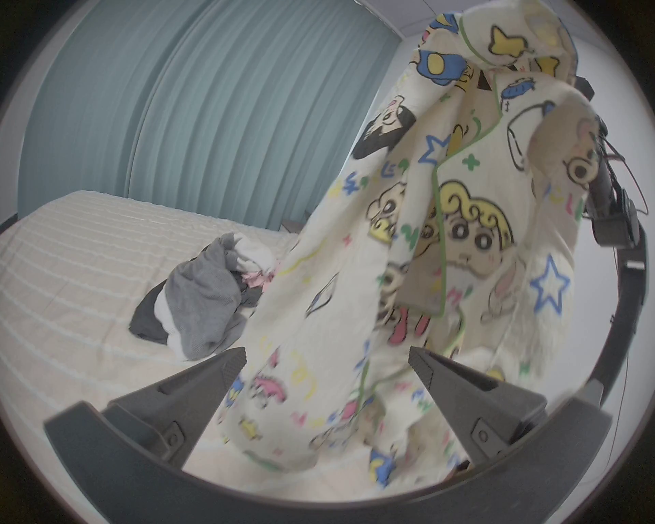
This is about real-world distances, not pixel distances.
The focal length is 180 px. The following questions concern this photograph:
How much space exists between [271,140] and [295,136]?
0.206m

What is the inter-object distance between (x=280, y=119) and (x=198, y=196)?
87.8cm

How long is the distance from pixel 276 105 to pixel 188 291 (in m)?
1.464

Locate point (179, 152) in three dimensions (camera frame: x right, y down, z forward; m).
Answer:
(-1.054, -0.778, 0.898)

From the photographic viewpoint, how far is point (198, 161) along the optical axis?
100.1cm

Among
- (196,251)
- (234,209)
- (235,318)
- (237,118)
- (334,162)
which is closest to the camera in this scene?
(235,318)

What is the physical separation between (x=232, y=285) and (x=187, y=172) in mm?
1237

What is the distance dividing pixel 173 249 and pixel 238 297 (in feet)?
1.362

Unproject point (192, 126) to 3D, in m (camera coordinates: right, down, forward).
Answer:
(-0.944, -0.949, 0.854)

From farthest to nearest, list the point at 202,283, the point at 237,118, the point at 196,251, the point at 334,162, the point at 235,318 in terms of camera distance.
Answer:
the point at 334,162 > the point at 237,118 > the point at 196,251 > the point at 235,318 > the point at 202,283

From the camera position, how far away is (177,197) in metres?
1.039

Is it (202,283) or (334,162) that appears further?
(334,162)

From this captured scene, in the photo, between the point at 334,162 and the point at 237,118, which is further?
the point at 334,162

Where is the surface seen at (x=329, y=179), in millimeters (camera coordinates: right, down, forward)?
(17, -799, 1632)

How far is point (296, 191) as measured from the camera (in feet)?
5.092

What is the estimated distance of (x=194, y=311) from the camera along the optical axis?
11.59 inches

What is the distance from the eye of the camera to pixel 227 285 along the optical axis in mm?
370

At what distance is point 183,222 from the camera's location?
0.762 m

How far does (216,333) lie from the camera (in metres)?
0.291

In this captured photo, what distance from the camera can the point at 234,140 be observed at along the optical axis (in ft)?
3.463

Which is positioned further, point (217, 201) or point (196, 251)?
point (217, 201)

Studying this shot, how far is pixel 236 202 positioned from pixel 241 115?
683 millimetres

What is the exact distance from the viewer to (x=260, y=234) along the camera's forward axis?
1.052 metres
